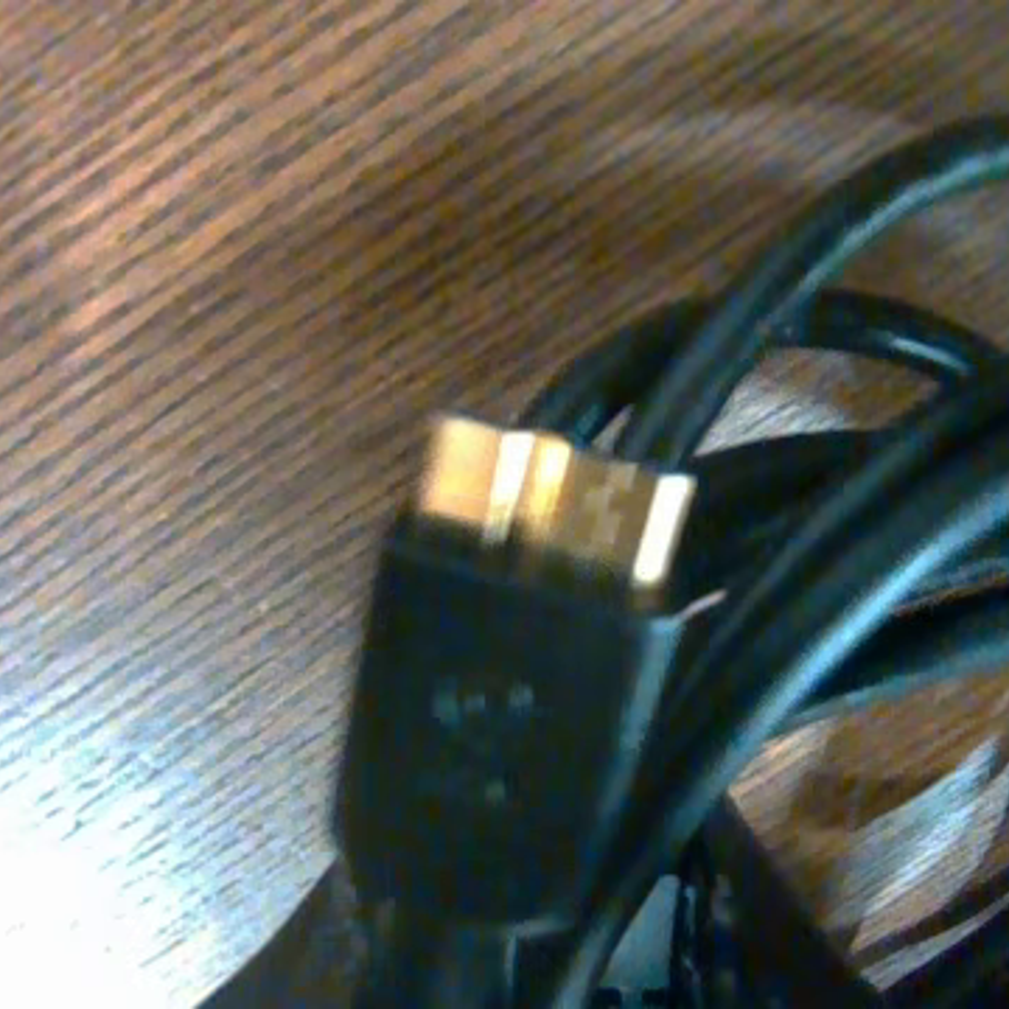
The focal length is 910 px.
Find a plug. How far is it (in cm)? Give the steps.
Location: (522, 634)
Opposite edges: (364, 644), (650, 714)
Size in pixels = sqrt((650 - 364)^2 + (714 - 644)^2) = 294 px
Actual size: about 2.0 cm
Depth = focal length * actual size / size in pixels = 910 * 2.0 / 294 = 6.2 cm
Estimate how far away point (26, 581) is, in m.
0.09
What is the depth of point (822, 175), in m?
0.09
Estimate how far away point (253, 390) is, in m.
0.09
